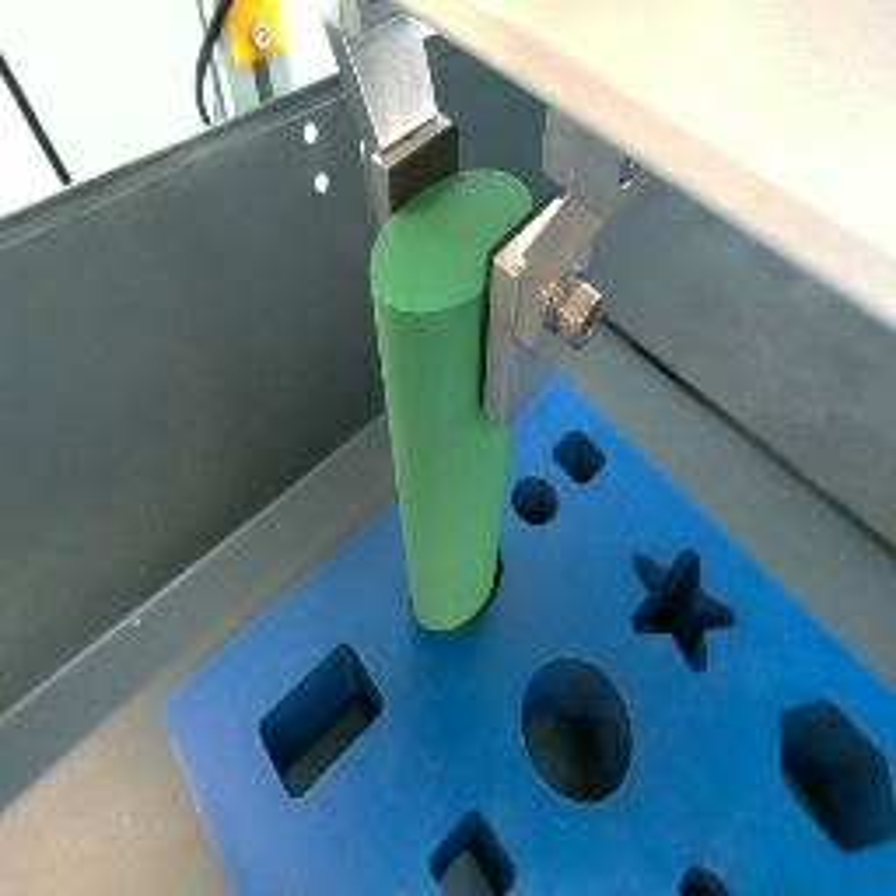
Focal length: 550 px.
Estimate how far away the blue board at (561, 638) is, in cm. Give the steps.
Physical size ~ 25.3 cm
Edges: (236, 638), (831, 638)
Size in pixels = 831 - 236 = 595 px
Depth = focal length * physical size / size in pixels = 550 * 25.3 / 595 = 23.4 cm
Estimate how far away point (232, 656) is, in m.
0.225
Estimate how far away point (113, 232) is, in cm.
23.3
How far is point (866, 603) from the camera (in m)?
0.297
